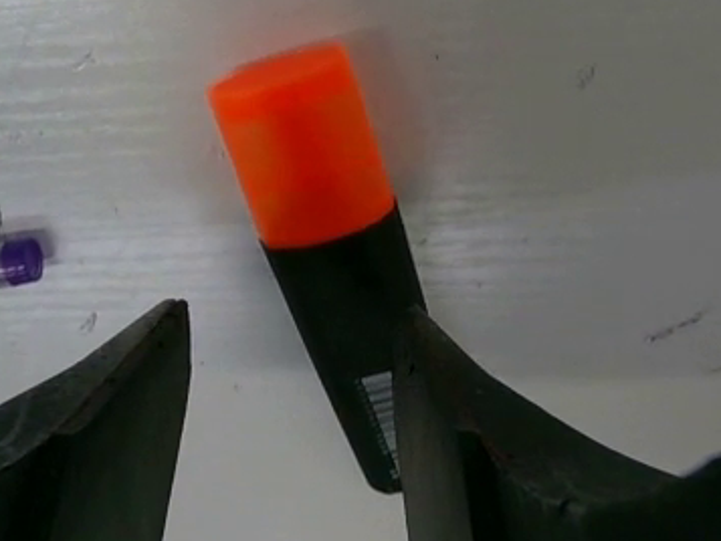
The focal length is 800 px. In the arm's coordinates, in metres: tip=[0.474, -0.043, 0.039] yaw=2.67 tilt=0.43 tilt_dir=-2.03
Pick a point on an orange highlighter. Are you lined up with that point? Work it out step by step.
Orange highlighter: at (289, 112)
Where the gripper would land: (289, 299)
Gap right in the picture ≈ 0.001 m
Gap up in the picture ≈ 0.038 m
Picture right, in the arm's axes = (cos(yaw), sin(yaw)) = (cos(2.67), sin(2.67)) = (-0.891, 0.454)
Picture up, in the arm's axes = (-sin(yaw), cos(yaw)) = (-0.454, -0.891)
Move = gap right × picture right + gap up × picture up = 0.001 × (-0.891, 0.454) + 0.038 × (-0.454, -0.891) = (-0.018, -0.033) m
Goal = tip + move = (0.474, -0.043) + (-0.018, -0.033) = (0.456, -0.076) m
Length of the move = √((-0.018)² + (-0.033)²) = 0.038 m
Lined up (within 0.02 m)? 0.038 ≥ 0.02, so no
